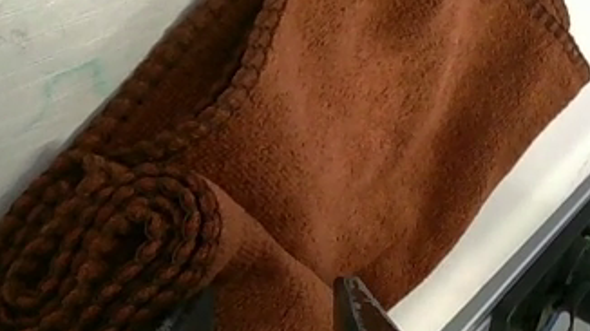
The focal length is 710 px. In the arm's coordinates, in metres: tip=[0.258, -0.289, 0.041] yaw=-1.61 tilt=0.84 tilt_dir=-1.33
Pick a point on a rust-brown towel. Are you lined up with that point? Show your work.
Rust-brown towel: pixel (330, 116)
Spot straight below the gripper: (257, 274)
Gap right in the image: about 0.043 m
Gap up in the image: about 0.013 m
Image right, in the arm's axes = (cos(yaw), sin(yaw)) = (cos(-1.61), sin(-1.61)) = (-0.039, -0.999)
Image up, in the arm's axes = (-sin(yaw), cos(yaw)) = (0.999, -0.039)
Move = gap right * image right + gap up * image up = 0.043 * (-0.039, -0.999) + 0.013 * (0.999, -0.039) = (0.011, -0.043) m
New position = tip + move = (0.258, -0.289) + (0.011, -0.043) = (0.269, -0.332) m
Length of the move = sqrt(0.011^2 + (-0.043)^2) = 0.044 m
Lined up (within 0.02 m)? 0.044 >= 0.02, so no
